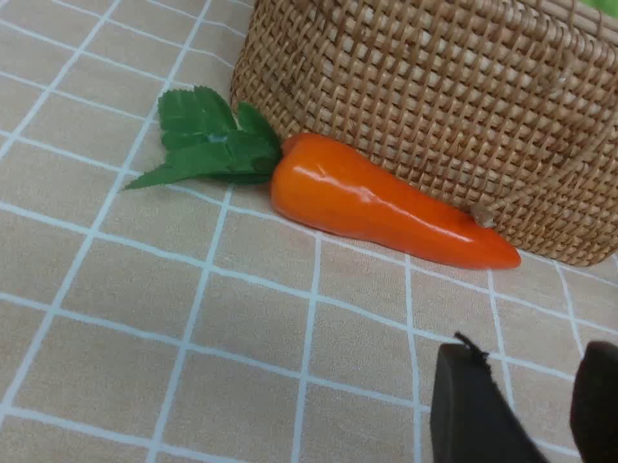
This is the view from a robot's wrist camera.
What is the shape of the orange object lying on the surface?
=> It is long and tapers from a wide, rounded end to a narrow one.
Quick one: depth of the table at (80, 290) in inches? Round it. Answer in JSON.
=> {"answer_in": 9}
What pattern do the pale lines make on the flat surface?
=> A grid of squares
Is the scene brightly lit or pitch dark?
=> Brightly lit
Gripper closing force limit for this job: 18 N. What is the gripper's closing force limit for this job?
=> 18 N
